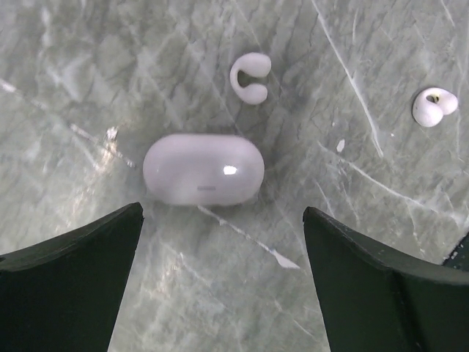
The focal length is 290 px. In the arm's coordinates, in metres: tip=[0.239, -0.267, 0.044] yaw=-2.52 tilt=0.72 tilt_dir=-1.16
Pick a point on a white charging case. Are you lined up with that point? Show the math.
White charging case: pixel (189, 169)
Where the gripper would land if lowered straight down: (219, 205)
Offset right in the image ≈ -0.016 m
Offset up in the image ≈ 0.022 m
Image right, in the arm's axes = (cos(yaw), sin(yaw)) = (cos(-2.52), sin(-2.52)) = (-0.813, -0.582)
Image up, in the arm's axes = (-sin(yaw), cos(yaw)) = (0.582, -0.813)
Move = offset right × image right + offset up × image up = -0.016 × (-0.813, -0.582) + 0.022 × (0.582, -0.813) = (0.026, -0.009) m
Target = tip + move = (0.239, -0.267) + (0.026, -0.009) = (0.265, -0.276) m
Distance to move = √(0.026² + (-0.009)²) = 0.028 m
Lined up (within 0.02 m)? 0.028 ≥ 0.02, so no
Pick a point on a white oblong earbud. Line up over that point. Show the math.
White oblong earbud: pixel (435, 103)
Where the gripper would land if lowered straight down: (219, 205)
Offset right in the image ≈ 0.147 m
Offset up in the image ≈ 0.061 m
Image right, in the arm's axes = (cos(yaw), sin(yaw)) = (cos(-2.52), sin(-2.52)) = (-0.813, -0.582)
Image up, in the arm's axes = (-sin(yaw), cos(yaw)) = (0.582, -0.813)
Move = offset right × image right + offset up × image up = 0.147 × (-0.813, -0.582) + 0.061 × (0.582, -0.813) = (-0.084, -0.135) m
Target = tip + move = (0.239, -0.267) + (-0.084, -0.135) = (0.155, -0.402) m
Distance to move = √((-0.084)² + (-0.135)²) = 0.159 m
Already lined up (within 0.02 m)? 0.159 ≥ 0.02, so no
